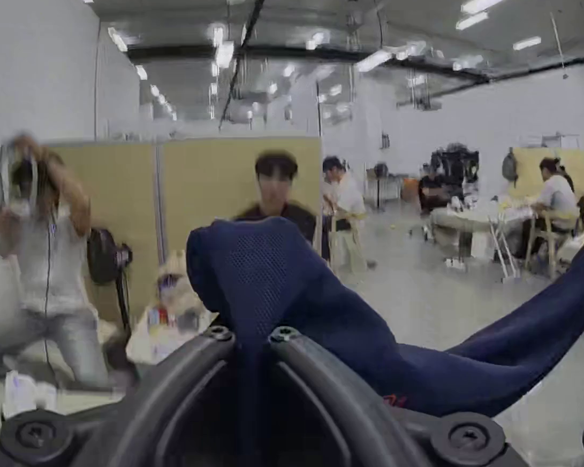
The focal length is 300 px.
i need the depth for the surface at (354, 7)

Approx. 6.18 m.

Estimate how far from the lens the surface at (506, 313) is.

Approx. 2.14 m.

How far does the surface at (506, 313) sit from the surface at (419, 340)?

Approx. 0.90 m.

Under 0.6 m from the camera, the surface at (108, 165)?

No.

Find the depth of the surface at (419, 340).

Approx. 2.00 m.

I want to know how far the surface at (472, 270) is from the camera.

Approx. 3.13 m.

